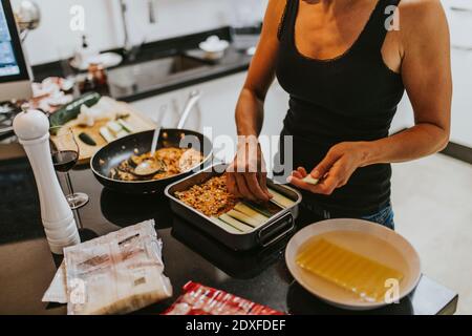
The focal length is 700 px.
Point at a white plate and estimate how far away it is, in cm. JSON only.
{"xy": [363, 246], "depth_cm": 134.4}
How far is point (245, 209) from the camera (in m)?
1.44
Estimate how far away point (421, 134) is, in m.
1.48
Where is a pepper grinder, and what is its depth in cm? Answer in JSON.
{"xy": [46, 181], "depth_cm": 137.9}
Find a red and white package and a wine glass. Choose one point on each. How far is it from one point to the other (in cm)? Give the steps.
Red and white package: pixel (214, 303), depth ≈ 125.8 cm
Wine glass: pixel (66, 161), depth ≈ 150.6 cm
Offset across the image ≈ 41.7 cm
Depth offset = 150.6 - 125.8 = 24.8 cm
Distance = √(offset across the image² + depth offset²) = √(41.7² + 24.8²) = 48.5 cm
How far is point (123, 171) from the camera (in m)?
1.71
